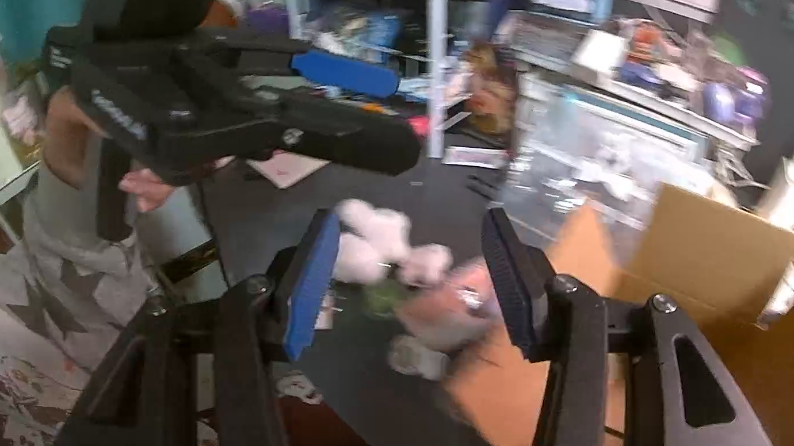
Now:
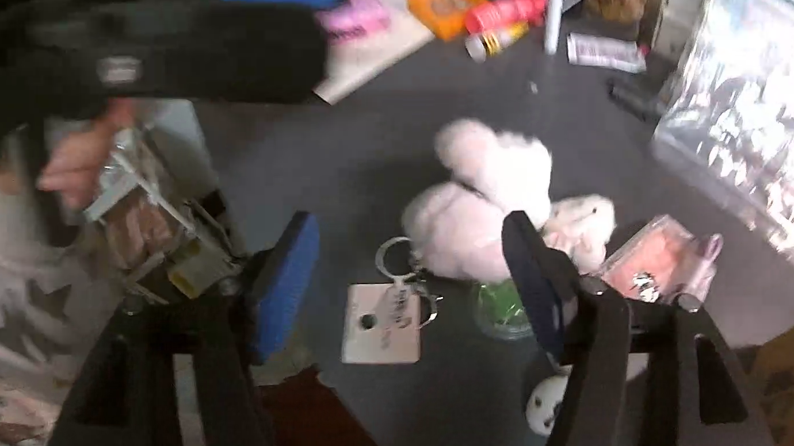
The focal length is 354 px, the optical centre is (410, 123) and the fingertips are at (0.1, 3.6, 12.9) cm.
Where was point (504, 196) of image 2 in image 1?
[377, 242]
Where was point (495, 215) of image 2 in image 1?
[370, 249]
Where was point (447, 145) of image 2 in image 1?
[344, 212]
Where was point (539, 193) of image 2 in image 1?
[400, 242]
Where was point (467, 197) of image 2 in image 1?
[355, 239]
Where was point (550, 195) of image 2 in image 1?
[410, 244]
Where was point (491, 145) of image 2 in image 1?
[370, 214]
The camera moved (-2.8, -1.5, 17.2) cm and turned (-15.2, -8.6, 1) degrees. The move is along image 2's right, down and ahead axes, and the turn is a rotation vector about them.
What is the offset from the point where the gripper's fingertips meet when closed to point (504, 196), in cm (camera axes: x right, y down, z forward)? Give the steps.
Match in image 1: (377, 242)
Lens distortion: too large to triangulate
Estimated depth ~ 17.1 cm
Right of the camera ~ 4.7 cm
Down from the camera ~ 3.7 cm
Offset = (right, down, depth) - fingertips = (4.7, 3.7, 17.1) - (0.1, 3.6, 12.9) = (4.6, 0.1, 4.2) cm
Between the fingers? no
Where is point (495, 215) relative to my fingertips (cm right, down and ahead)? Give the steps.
Match in image 1: (370, 249)
Lens distortion: too large to triangulate
Estimated depth ~ 16.6 cm
Right of the camera ~ 4.1 cm
Down from the camera ~ 4.5 cm
Offset = (right, down, depth) - fingertips = (4.1, 4.5, 16.6) - (0.1, 3.6, 12.9) = (4.0, 0.9, 3.7) cm
Between the fingers? no
